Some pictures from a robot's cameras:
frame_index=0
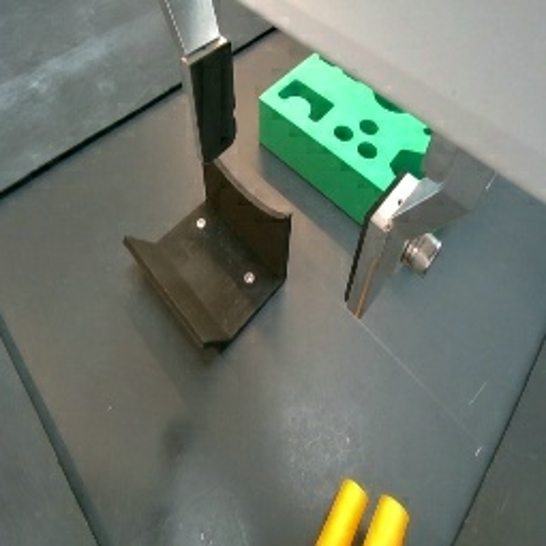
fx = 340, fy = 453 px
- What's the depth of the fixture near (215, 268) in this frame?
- About 339 millimetres from the camera.
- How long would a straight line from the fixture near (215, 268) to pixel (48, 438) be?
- About 176 millimetres, straight-line.
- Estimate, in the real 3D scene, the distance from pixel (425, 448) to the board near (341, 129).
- Straight line: 261 millimetres.
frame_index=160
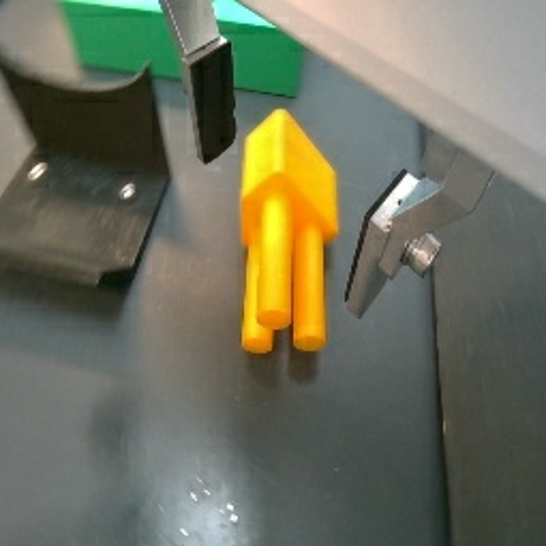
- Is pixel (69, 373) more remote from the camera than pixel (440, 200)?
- yes
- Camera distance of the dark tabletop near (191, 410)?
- Its depth is about 194 millimetres.
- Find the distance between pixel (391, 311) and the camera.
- Its depth is about 229 millimetres.
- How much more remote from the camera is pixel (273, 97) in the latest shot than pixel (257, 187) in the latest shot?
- Just about 131 millimetres.
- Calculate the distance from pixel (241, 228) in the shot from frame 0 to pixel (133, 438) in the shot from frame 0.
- I'd say 177 millimetres.
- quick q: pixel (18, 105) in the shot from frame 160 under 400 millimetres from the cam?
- yes
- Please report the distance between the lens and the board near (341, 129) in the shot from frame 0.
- I'd estimate 385 millimetres.
